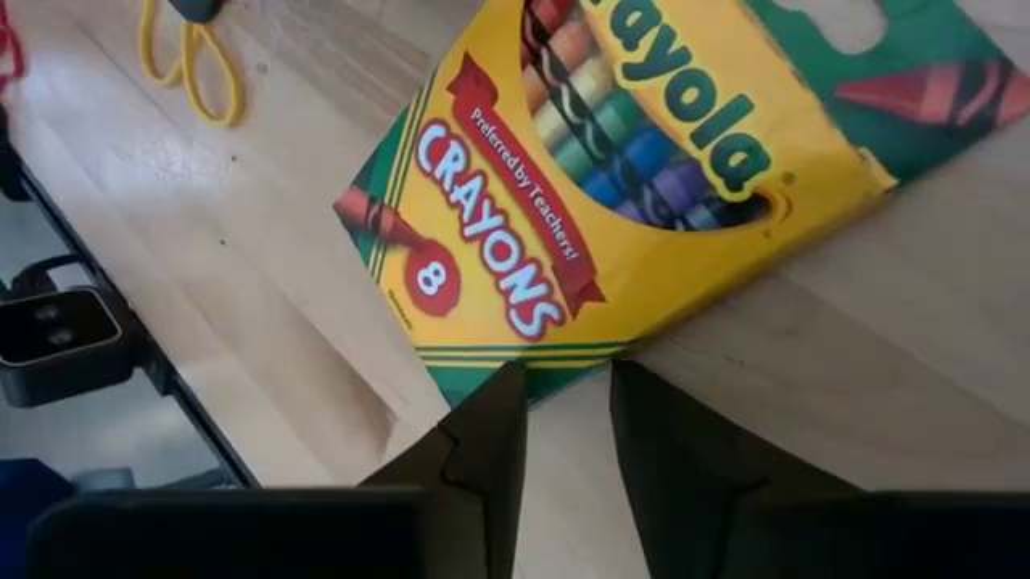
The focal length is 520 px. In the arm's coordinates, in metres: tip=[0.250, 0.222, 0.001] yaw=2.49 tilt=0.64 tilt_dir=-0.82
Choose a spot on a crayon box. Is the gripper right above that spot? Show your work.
Crayon box: pixel (634, 142)
Going straight down, the gripper lands at: (567, 379)
Gap right in the picture ≈ 0.016 m
Gap up in the picture ≈ 0.048 m
Picture right, in the arm's axes = (cos(yaw), sin(yaw)) = (cos(2.49), sin(2.49)) = (-0.795, 0.606)
Picture up, in the arm's axes = (-sin(yaw), cos(yaw)) = (-0.606, -0.795)
Move = gap right × picture right + gap up × picture up = 0.016 × (-0.795, 0.606) + 0.048 × (-0.606, -0.795) = (-0.042, -0.028) m
New position = tip + move = (0.250, 0.222) + (-0.042, -0.028) = (0.208, 0.194) m
Length of the move = √((-0.042)² + (-0.028)²) = 0.050 m
Lined up (within 0.02 m)? 0.050 ≥ 0.02, so no
